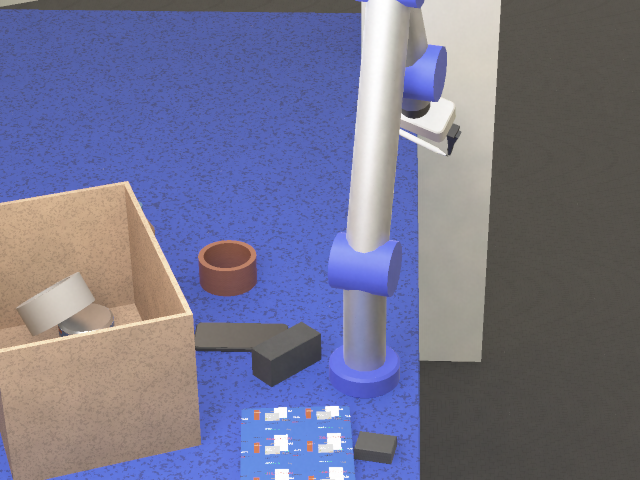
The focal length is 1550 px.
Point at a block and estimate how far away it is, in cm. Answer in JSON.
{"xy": [375, 447], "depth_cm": 211.7}
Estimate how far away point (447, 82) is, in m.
3.250
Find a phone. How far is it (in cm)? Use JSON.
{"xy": [234, 335], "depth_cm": 236.8}
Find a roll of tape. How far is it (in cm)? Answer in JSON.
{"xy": [55, 304], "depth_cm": 225.8}
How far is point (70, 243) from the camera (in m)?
2.362
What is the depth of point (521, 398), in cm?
350.8
